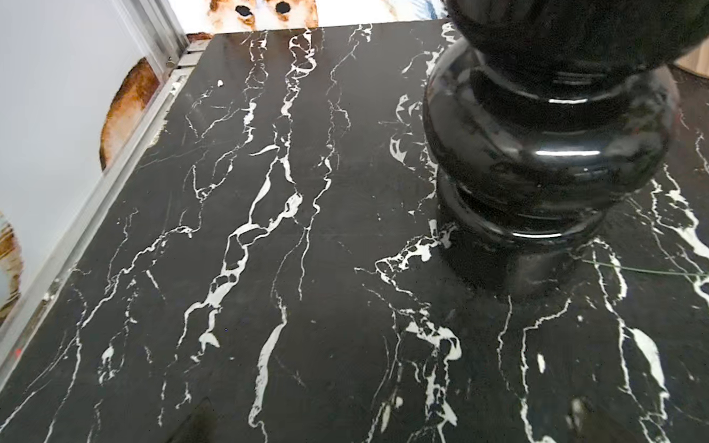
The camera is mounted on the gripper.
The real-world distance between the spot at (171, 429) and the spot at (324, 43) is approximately 33.1 cm.
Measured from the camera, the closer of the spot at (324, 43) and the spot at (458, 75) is the spot at (458, 75).
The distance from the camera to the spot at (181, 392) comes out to 19.6 cm.
